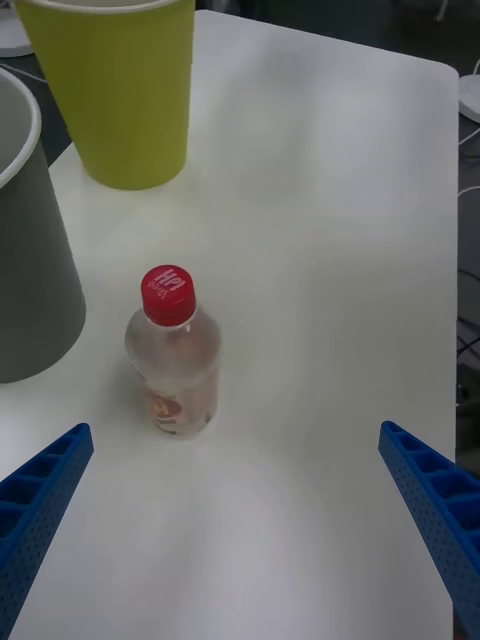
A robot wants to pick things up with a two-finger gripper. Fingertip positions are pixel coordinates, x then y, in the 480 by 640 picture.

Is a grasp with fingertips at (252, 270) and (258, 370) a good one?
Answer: No

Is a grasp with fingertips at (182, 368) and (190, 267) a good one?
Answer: Yes

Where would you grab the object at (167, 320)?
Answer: [[115, 305], [219, 292]]

